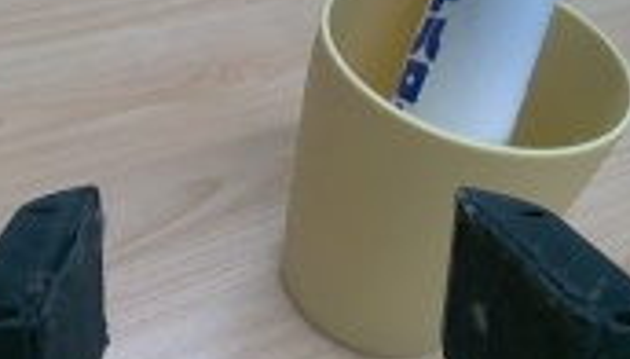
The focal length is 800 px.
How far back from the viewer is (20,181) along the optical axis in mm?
284

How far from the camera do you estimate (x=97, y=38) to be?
14.02 inches

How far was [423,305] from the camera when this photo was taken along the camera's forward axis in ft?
0.794

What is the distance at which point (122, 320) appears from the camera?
25.3 cm

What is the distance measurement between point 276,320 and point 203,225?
47 millimetres

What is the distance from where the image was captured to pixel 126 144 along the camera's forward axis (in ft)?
1.022

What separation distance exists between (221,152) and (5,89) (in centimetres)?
9.4

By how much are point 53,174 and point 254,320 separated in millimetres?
96

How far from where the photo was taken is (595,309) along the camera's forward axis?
76 mm

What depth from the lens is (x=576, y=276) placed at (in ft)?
0.271

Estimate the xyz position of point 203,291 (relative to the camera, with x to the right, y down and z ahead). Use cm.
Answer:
(-3.9, 3.8, 26.9)

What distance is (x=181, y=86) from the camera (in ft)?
1.132

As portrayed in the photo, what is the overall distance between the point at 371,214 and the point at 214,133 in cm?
12.5

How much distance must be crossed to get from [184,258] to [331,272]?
2.37 inches

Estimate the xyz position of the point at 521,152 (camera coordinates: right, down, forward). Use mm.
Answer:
(47, -6, 193)

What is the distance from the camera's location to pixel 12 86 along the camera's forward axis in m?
0.321

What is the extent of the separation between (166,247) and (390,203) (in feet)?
0.327

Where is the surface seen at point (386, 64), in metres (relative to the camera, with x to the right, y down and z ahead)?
(0.022, -0.037, 0.266)
